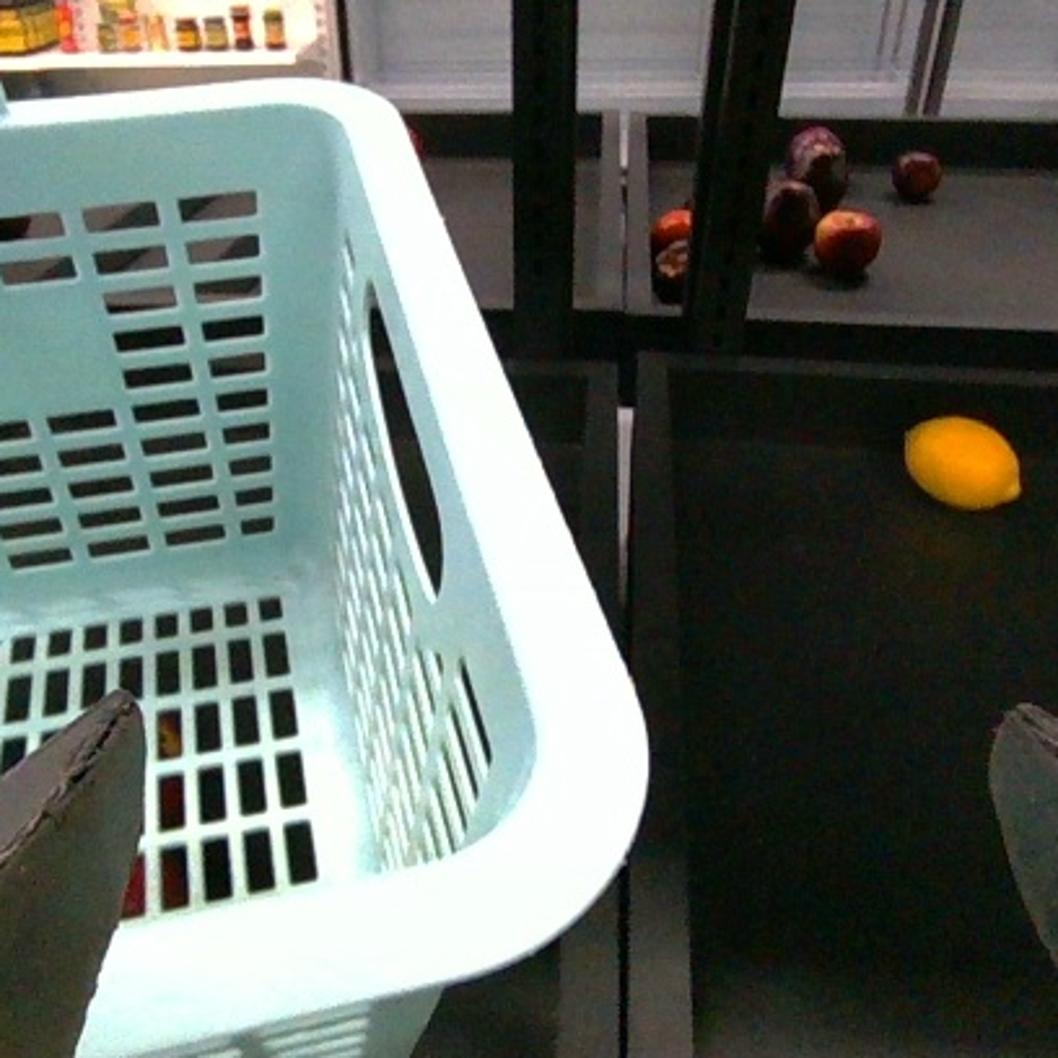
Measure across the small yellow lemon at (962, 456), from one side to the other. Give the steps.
Actual size ≈ 7.6 cm
Opposite edges: (962, 416), (962, 509)
Apparent size = 509 - 416 = 93 px
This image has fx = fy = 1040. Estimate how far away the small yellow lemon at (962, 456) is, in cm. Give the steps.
Depth = focal length · actual size / apparent size = 1040 · 7.6 / 93 = 85.0 cm
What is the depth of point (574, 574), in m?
0.191
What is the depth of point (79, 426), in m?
0.370
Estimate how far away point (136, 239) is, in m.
0.323
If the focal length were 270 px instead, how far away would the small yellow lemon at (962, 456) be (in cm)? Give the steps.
Depth = focal length · actual size / apparent size = 270 · 7.6 / 93 = 22.1 cm
